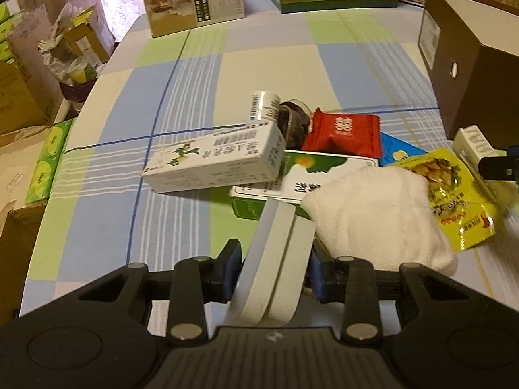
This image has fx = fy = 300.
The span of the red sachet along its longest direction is 2.4 inches.
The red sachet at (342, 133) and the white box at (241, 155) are 3.7 inches apart.
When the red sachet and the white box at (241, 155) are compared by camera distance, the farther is the red sachet.
